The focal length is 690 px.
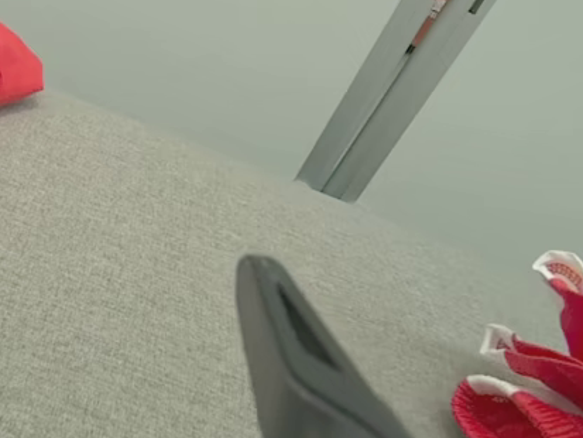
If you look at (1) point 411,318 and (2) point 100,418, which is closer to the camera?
(2) point 100,418

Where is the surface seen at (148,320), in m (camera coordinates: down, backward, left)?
(0.041, -0.278, 0.056)

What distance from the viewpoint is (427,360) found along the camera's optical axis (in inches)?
13.91

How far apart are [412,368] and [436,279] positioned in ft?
0.357

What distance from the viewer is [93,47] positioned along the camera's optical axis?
0.713m

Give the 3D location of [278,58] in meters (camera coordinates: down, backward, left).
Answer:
(-0.165, -0.739, 0.014)

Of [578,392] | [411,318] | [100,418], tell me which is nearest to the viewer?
[100,418]

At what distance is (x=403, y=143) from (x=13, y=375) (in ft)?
2.065

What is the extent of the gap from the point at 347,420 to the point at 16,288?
0.206 m

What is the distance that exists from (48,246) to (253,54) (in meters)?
0.488

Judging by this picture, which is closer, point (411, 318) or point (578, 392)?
point (578, 392)

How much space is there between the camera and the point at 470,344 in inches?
15.40

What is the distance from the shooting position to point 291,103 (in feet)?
2.512

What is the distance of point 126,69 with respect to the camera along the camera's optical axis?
28.65 inches

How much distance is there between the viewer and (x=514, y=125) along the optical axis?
0.799 meters

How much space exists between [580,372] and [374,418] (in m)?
0.232

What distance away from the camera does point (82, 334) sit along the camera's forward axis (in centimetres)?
25.4

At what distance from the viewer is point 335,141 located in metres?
0.794

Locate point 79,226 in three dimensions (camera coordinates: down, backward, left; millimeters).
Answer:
(3, -306, 94)

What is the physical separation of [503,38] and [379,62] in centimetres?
11.3

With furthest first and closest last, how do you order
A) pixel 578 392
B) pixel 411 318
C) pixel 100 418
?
1. pixel 411 318
2. pixel 578 392
3. pixel 100 418

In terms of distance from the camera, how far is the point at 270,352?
0.092 meters
